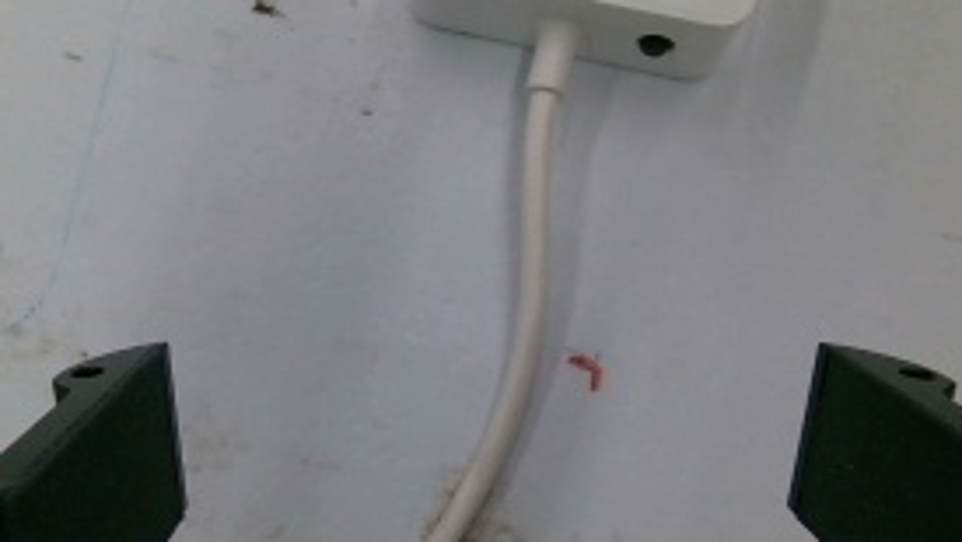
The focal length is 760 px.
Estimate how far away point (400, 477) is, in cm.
20.7
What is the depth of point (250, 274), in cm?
21.2
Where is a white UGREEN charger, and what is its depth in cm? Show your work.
Location: (659, 8)
Edges: (418, 15), (746, 15)
Size in pixels = 746 - 418 = 328 px
Physical size ≈ 8.3 cm
Distance from the camera = focal length · physical size / size in pixels = 760 · 8.3 / 328 = 19.2 cm
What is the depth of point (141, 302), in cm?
21.5
